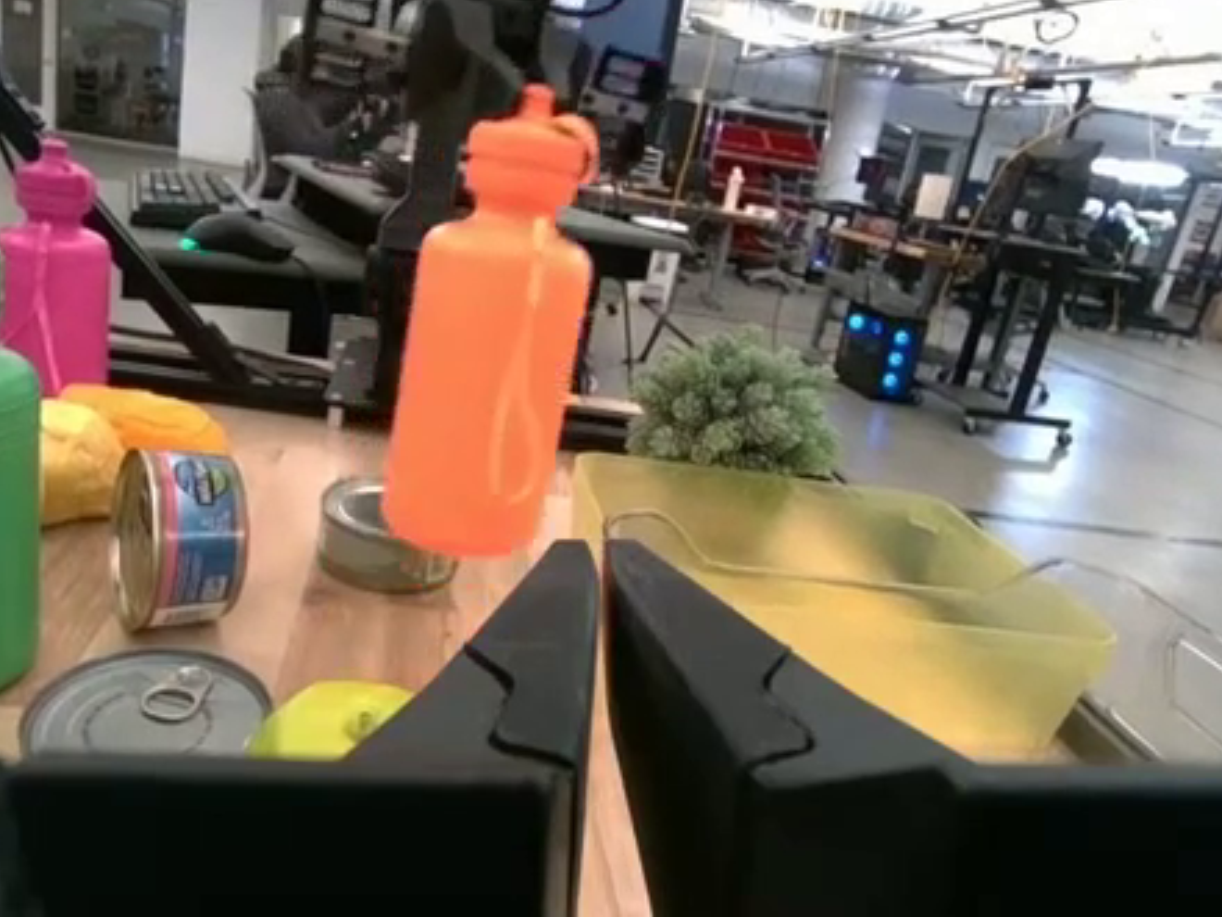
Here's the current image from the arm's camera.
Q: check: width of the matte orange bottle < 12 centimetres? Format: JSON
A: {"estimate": true}
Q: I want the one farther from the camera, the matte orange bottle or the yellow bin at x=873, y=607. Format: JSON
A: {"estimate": "yellow bin"}
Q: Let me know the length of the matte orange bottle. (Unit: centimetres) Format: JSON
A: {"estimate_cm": 19.6}
